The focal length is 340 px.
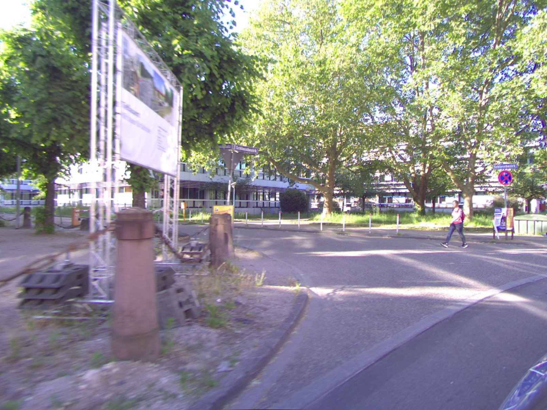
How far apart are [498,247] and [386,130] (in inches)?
620

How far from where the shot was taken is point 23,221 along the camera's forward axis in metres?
17.7

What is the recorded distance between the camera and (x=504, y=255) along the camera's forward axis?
9.55 metres

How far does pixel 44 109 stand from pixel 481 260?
10659 millimetres

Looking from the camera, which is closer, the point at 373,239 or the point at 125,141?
the point at 125,141

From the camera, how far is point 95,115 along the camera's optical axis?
3736 millimetres

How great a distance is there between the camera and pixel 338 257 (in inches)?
362

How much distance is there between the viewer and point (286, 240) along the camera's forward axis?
13119mm

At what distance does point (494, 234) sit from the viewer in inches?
595

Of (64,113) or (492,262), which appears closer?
(64,113)

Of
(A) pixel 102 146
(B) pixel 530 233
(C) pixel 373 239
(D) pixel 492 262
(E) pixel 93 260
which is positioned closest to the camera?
(A) pixel 102 146

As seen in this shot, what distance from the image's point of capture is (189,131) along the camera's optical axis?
8988 mm

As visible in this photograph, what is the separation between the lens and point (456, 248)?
10712 millimetres

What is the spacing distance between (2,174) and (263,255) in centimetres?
1671

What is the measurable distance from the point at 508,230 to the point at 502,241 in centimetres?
458

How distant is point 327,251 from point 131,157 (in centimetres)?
704

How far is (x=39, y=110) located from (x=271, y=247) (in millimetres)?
7292

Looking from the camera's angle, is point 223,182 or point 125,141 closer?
point 125,141

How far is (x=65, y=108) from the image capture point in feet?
23.3

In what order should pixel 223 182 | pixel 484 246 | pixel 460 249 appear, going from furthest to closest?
pixel 223 182, pixel 484 246, pixel 460 249

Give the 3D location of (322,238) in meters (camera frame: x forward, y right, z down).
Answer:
(13.81, 2.01, 1.31)

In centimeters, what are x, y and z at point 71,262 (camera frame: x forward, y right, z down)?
(755, -452, 124)

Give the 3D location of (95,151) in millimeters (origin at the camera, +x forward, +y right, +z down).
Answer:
(3788, -2001, -583)
